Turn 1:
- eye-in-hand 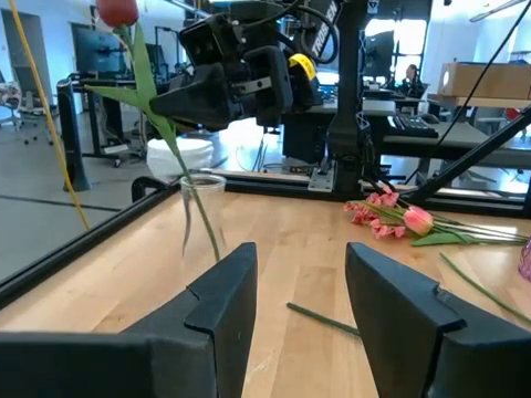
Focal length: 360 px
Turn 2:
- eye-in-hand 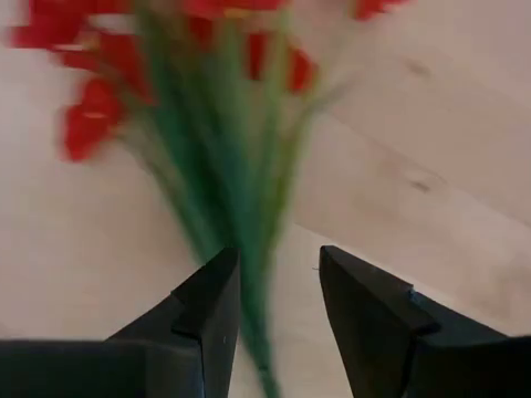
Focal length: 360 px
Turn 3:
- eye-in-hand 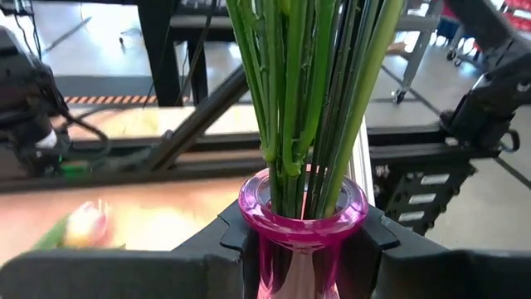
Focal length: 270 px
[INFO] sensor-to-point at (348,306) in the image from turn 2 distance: 3.3 in
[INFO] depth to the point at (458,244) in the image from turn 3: 48.6 in
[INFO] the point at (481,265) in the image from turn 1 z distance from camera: 20.2 in
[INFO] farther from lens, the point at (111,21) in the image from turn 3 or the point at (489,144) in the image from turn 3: the point at (111,21) in the image from turn 3
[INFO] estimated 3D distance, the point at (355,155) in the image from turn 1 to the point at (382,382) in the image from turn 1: 26.8 in
